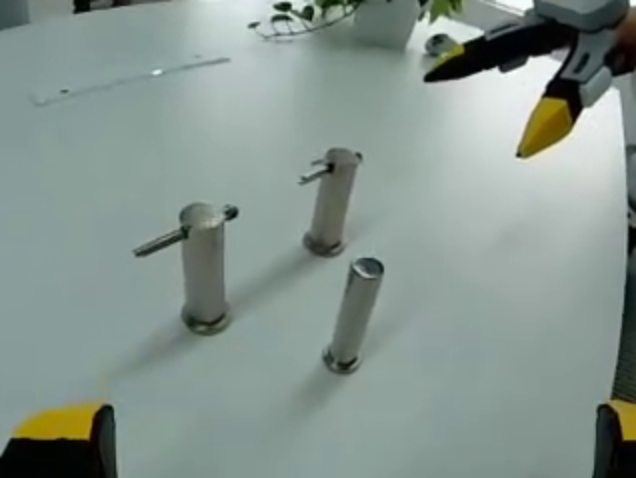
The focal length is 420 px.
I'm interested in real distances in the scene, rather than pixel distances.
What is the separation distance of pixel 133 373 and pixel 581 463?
0.225 m

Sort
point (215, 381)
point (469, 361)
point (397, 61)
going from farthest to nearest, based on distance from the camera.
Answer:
point (397, 61) → point (469, 361) → point (215, 381)

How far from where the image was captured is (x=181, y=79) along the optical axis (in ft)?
1.588

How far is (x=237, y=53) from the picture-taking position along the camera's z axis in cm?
61.4

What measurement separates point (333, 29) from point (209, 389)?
917 mm

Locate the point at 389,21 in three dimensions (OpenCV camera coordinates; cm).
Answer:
(14.0, -44.6, 77.9)

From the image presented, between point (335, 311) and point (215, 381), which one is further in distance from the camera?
point (335, 311)

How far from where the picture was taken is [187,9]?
0.915 metres

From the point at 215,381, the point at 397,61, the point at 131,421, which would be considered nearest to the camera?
the point at 131,421

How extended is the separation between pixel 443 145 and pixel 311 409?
0.346 m

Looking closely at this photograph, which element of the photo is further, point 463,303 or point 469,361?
point 463,303

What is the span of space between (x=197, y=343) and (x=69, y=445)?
0.401 ft

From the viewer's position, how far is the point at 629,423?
8.0cm

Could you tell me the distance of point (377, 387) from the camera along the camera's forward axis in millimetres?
194

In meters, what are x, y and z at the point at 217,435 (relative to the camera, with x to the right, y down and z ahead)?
(-0.043, 0.082, 0.162)

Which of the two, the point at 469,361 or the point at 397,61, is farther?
the point at 397,61

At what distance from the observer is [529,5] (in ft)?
6.225

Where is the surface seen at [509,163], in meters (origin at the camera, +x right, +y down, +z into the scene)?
(0.216, -0.086, 0.441)

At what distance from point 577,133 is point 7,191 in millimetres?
804

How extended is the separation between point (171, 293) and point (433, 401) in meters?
0.147

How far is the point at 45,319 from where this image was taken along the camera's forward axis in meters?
0.187

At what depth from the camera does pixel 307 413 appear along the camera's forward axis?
0.178m

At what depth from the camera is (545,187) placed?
1.350 feet
